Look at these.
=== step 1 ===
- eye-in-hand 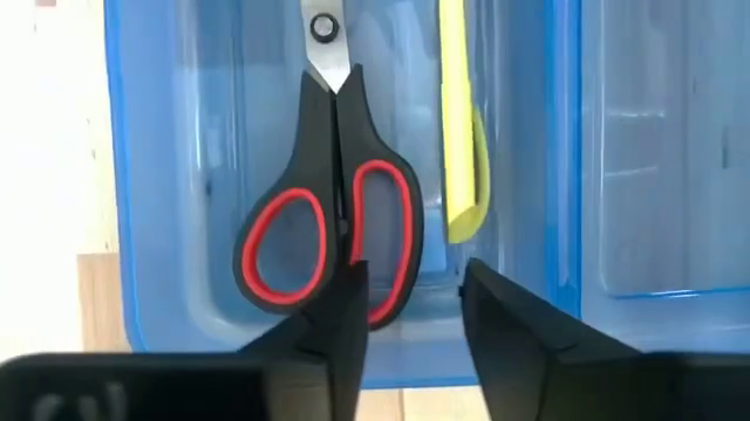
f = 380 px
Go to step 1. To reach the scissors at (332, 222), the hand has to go left.
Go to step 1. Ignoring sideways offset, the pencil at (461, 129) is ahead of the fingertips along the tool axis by 4.9 cm.
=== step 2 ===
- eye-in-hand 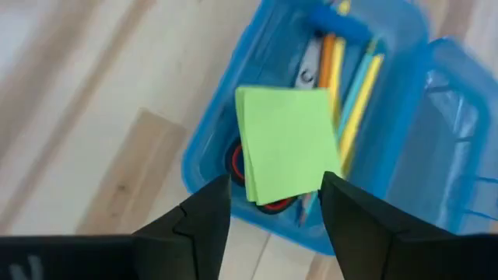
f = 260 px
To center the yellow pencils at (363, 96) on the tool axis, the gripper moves 8.6 cm right and 1.5 cm up.
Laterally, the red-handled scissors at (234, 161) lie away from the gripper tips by 2.3 cm left.
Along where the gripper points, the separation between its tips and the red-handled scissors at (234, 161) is 6.8 cm.
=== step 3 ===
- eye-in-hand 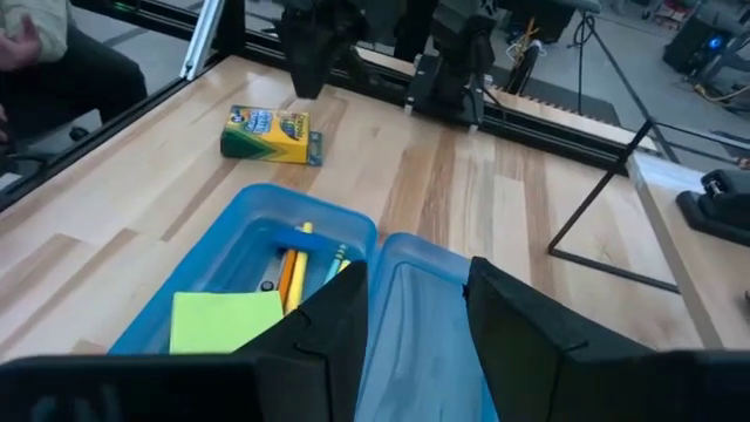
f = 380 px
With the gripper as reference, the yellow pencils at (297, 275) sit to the left.
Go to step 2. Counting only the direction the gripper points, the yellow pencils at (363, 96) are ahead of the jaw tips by 12.4 cm.
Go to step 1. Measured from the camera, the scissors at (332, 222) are 13.7 cm away.
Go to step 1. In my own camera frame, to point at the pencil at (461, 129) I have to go up.
